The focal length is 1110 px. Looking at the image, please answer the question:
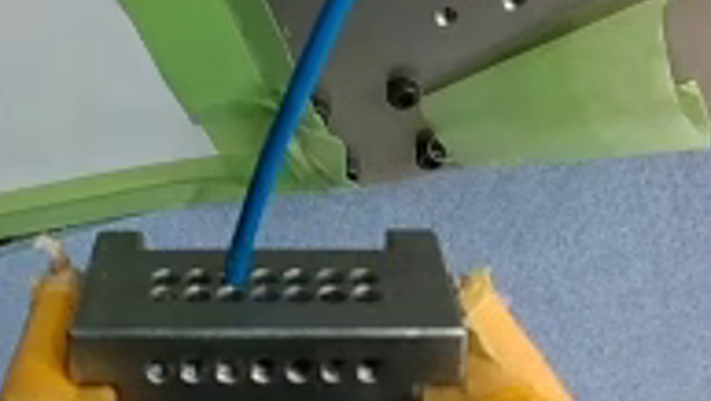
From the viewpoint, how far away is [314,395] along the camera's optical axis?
0.118 m

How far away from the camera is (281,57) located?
35.5 centimetres

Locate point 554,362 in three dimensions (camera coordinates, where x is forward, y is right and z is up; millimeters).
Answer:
(487, 84, -69)

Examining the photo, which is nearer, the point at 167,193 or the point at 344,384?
the point at 344,384

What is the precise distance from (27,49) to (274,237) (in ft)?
0.416

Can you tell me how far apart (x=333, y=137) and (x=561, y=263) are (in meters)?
0.127

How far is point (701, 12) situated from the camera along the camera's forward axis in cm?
33.7

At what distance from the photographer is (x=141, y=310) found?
11.7cm

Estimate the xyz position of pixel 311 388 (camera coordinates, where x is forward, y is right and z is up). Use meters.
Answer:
(0.118, -0.005, -0.020)

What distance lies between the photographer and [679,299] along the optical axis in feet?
1.539

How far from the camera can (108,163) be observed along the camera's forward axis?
402 mm

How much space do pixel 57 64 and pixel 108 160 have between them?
51mm

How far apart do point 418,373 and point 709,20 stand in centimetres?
25.3

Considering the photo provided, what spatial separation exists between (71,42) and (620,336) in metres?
0.262

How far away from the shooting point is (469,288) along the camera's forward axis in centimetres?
13.1

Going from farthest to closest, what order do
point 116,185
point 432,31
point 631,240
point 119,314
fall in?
1. point 631,240
2. point 116,185
3. point 432,31
4. point 119,314

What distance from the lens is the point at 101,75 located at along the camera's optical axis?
14.35 inches

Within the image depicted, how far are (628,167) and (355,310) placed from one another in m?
0.328

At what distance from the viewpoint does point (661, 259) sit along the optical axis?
0.457 metres

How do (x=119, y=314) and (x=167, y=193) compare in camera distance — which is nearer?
(x=119, y=314)

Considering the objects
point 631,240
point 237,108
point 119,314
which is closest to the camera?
point 119,314

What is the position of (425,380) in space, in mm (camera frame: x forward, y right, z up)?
(119, 7, -19)

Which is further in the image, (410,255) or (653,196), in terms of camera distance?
(653,196)
